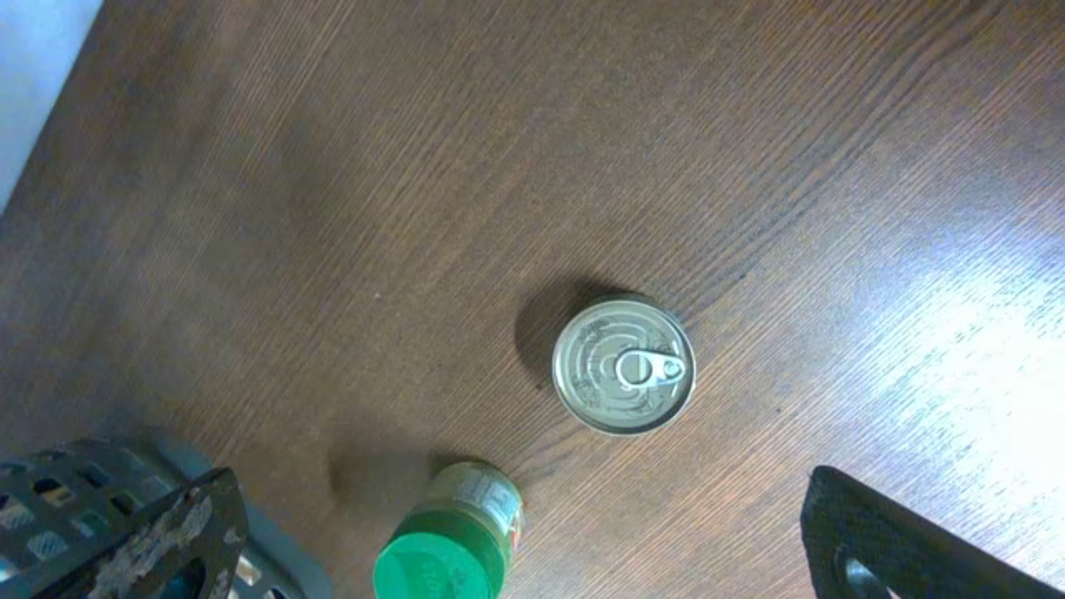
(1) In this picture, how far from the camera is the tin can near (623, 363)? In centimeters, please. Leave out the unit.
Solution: 29.1
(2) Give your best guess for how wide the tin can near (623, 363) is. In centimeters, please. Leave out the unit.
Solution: 7.5
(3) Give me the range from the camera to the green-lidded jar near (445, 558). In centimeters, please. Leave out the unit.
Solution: 27.4
